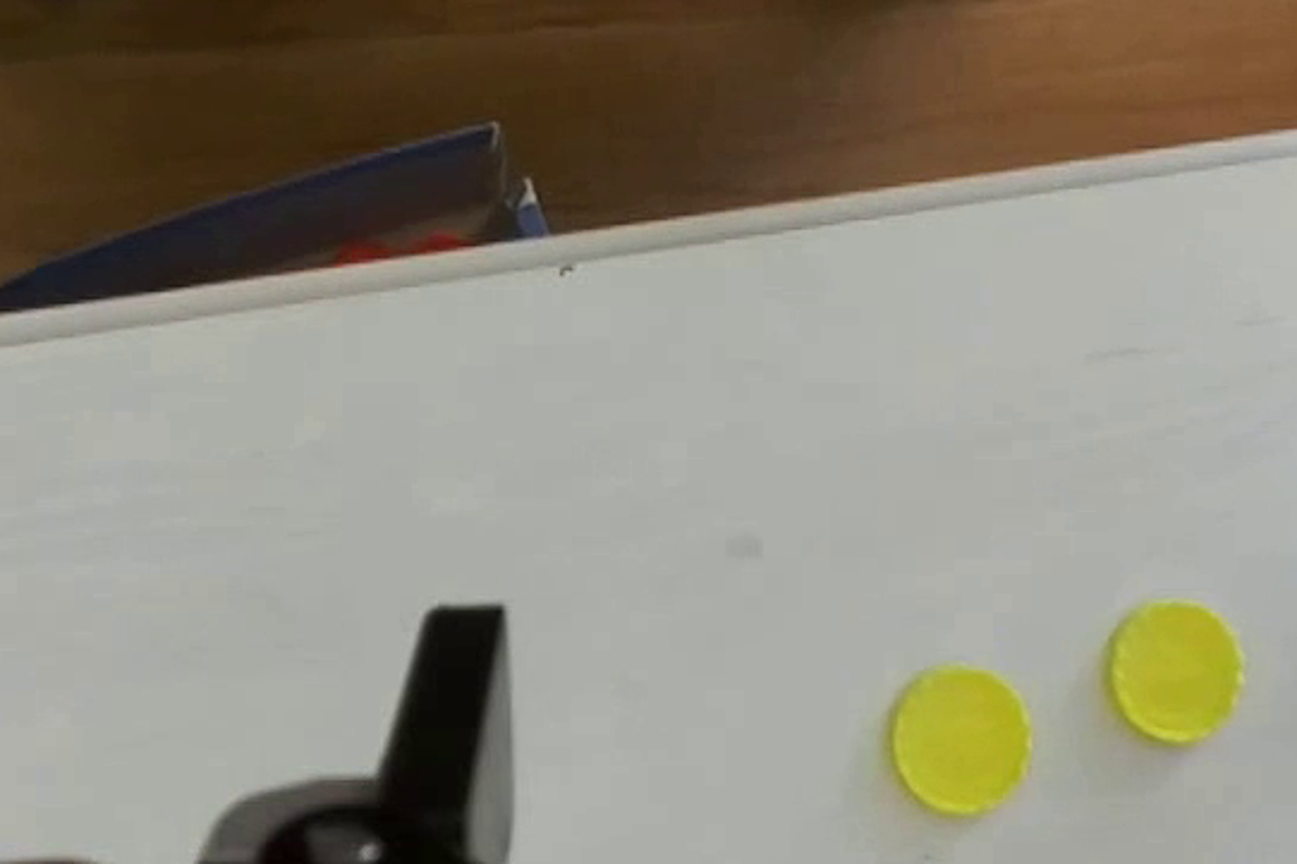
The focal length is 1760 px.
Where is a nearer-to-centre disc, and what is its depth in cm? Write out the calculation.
Position in the image: (960, 738)
Opposite edges: (958, 666), (958, 817)
Apparent size = 817 - 666 = 151 px
Real size ≈ 3.3 cm
Distance from the camera = focal length × real size / apparent size = 1760 × 3.3 / 151 = 38.5 cm
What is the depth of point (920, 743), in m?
0.382
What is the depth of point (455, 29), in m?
1.024
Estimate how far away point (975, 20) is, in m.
1.097
